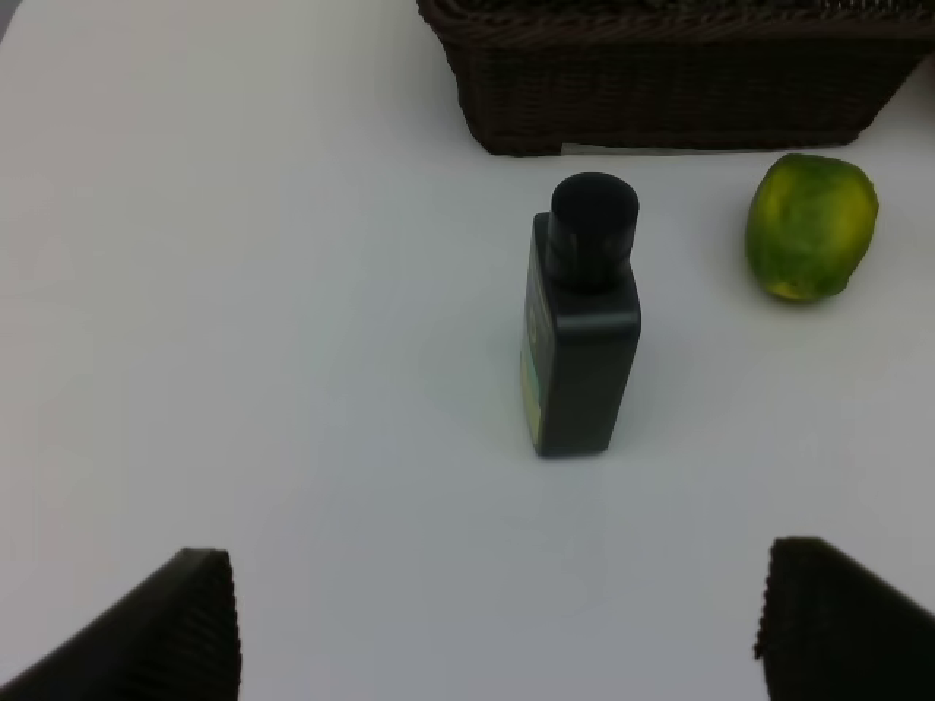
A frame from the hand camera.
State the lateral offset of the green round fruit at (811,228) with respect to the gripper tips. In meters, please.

right by 0.162 meters

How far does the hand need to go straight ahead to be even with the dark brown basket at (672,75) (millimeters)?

392 millimeters

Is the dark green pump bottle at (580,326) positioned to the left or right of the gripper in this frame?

right

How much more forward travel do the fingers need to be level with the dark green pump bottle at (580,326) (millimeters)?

209 millimeters

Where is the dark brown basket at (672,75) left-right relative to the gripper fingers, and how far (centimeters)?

right by 10.4 centimeters

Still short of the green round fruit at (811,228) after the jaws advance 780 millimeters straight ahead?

nope

